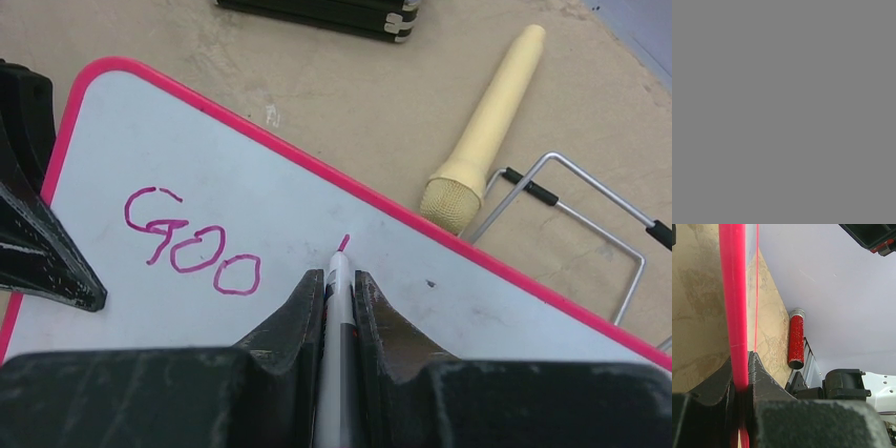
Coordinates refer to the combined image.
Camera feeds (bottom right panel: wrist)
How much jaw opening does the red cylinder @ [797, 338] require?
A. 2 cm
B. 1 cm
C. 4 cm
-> C
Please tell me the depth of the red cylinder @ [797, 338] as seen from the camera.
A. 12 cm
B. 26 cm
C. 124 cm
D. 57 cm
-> D
